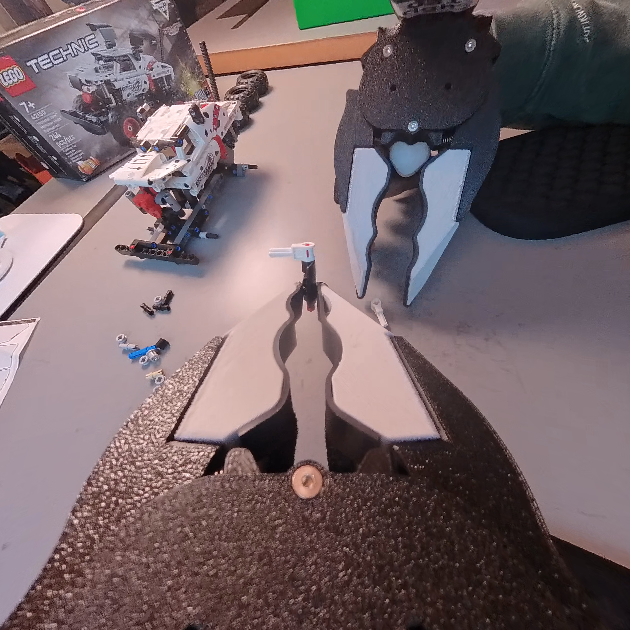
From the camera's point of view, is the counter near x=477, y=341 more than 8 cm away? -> Yes
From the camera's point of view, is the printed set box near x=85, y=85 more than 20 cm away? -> Yes
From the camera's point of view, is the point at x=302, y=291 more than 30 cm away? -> No
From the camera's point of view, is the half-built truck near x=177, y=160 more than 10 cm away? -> Yes
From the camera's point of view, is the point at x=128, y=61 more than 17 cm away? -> Yes
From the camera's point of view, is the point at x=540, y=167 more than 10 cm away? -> Yes
